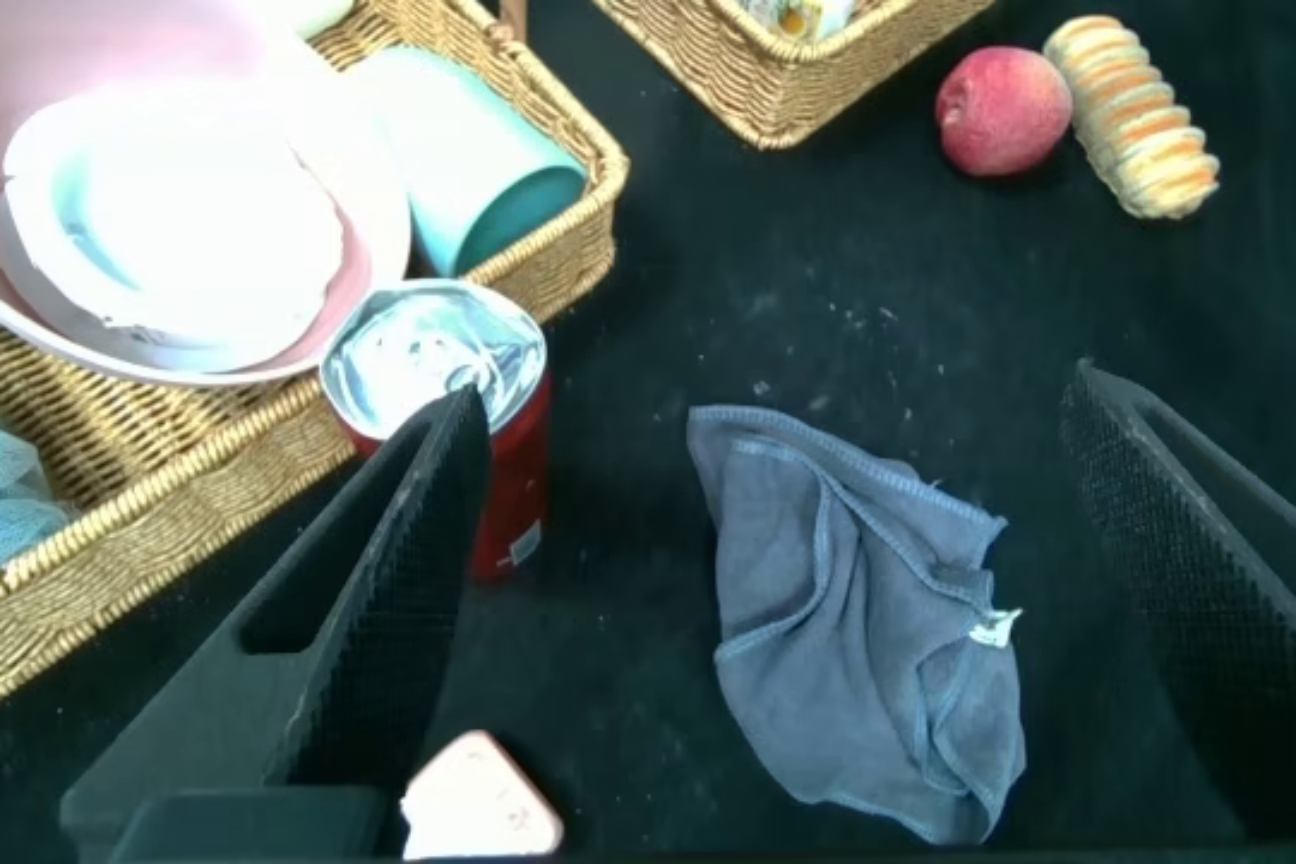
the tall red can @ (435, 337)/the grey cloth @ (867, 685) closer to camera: the tall red can
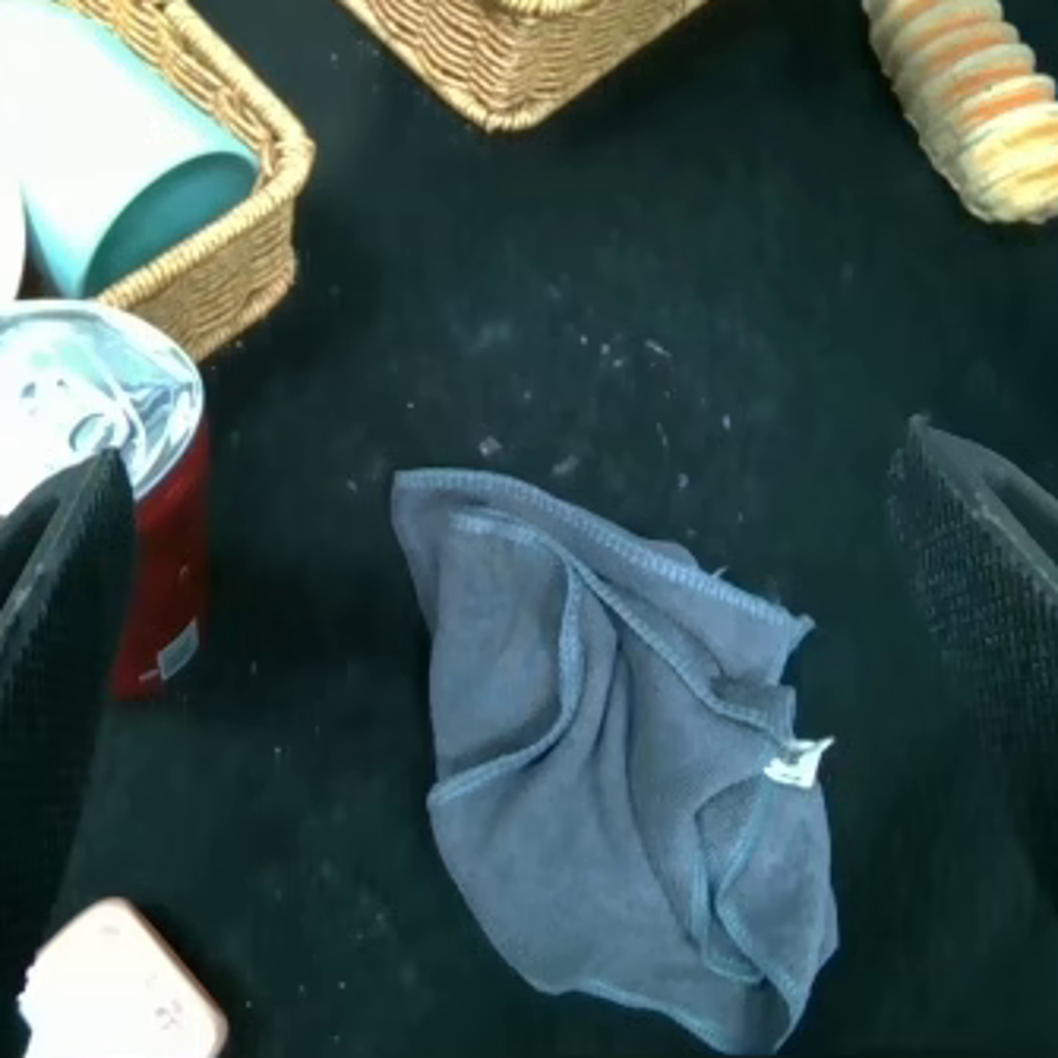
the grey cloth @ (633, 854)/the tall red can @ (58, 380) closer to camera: the tall red can
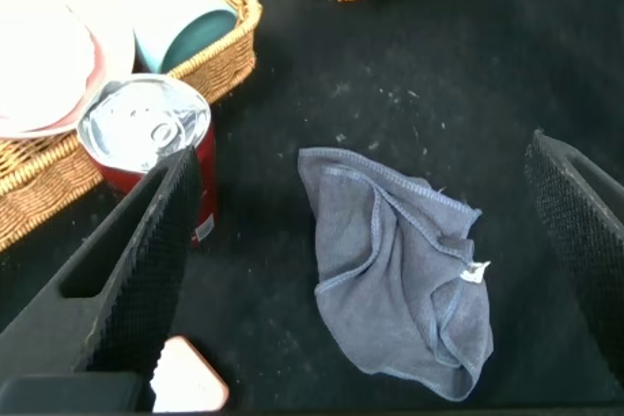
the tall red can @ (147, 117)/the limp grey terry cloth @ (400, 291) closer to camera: the tall red can
